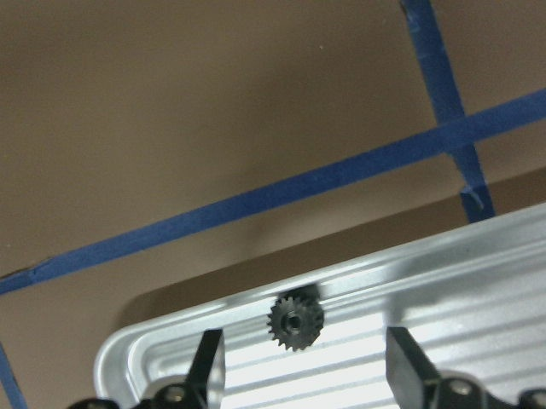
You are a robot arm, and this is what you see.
Query: I want to know how far the small black bearing gear at (296,317) is from the camera. Roughly is fine. Tell me briefly.
Result: The small black bearing gear at (296,317) sits about 16 cm away.
